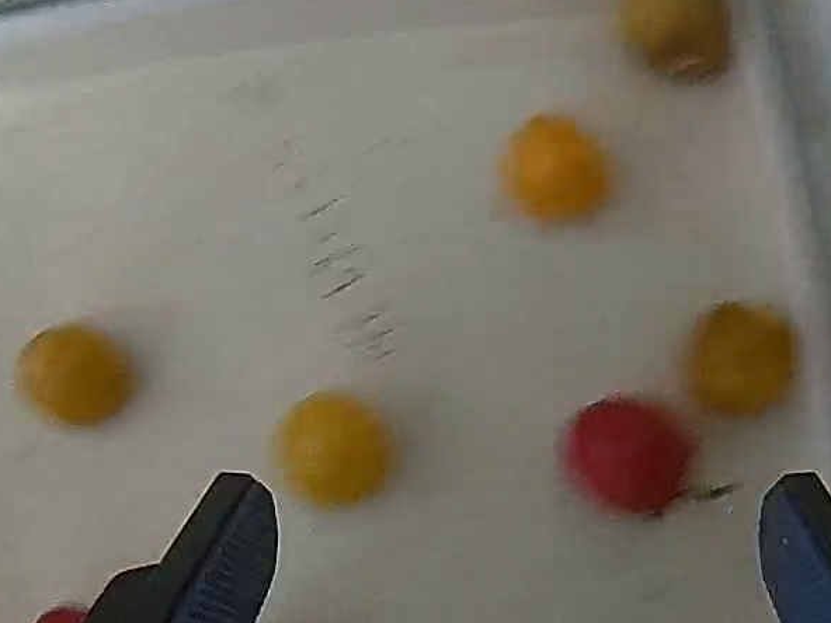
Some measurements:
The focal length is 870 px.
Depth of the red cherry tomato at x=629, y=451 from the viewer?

15.0 cm.

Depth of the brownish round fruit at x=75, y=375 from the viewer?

16.2 cm.

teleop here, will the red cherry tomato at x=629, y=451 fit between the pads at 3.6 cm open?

Yes.

